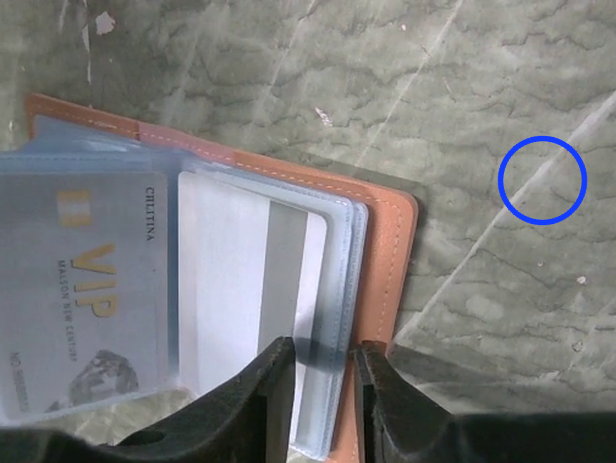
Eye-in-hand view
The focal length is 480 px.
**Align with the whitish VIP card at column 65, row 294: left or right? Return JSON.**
{"answer": "left"}

